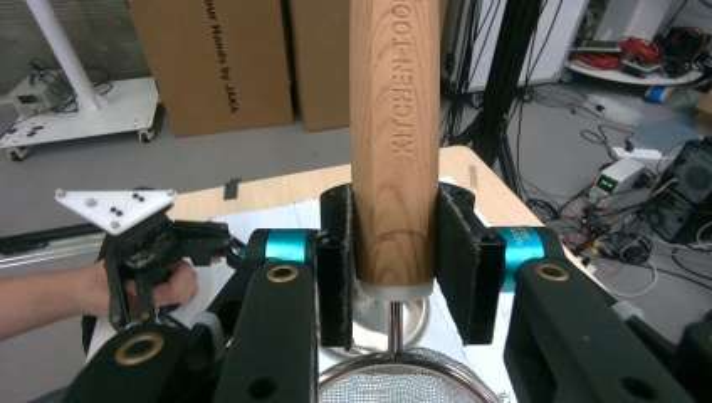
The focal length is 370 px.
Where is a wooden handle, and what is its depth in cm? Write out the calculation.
Pixel: (393, 24)
Endpoints: (353, 150), (437, 149)
Size in pixels = √((437 − 353)² + (150 − 149)²) = 84 px
Actual size ≈ 2.2 cm
Distance from the camera = focal length × actual size / size in pixels = 370 × 2.2 / 84 = 9.7 cm
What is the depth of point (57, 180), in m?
1.652
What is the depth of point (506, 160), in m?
1.386
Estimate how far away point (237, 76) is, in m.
1.793
